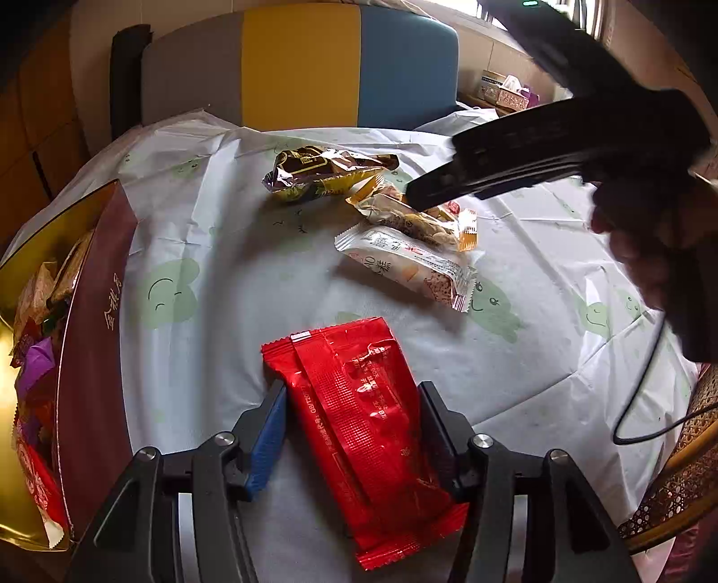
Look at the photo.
Between the spot at pixel (484,439) and the spot at pixel (432,214), how far is it (centimetres)? No need to be exact. Tell me briefly. Around 16 cm.
Straight-line distance, the spot at pixel (266,100) to the spot at pixel (304,412) (centimetres)? No need to be exact. Tell me briefly. The distance is about 92 cm.
Compute the depth of the spot at pixel (304,412) in camera coordinates. Give it in centimetres. No need to be exact. Tell me briefly. The camera is 11 cm from the spot at pixel (304,412).
Can you tell how far the spot at pixel (257,273) is from the camera (centimetres)? No need to be exact. Tell me briefly. Roughly 16 cm from the viewpoint.
What's the camera's distance to the spot at pixel (340,498) (centimetres)? No need to be exact. Tell me briefly. Somewhere near 9 cm.
Depth check: which is nearer the camera, the spot at pixel (432,214) or the spot at pixel (266,100)? Tell me briefly. That would be the spot at pixel (432,214).
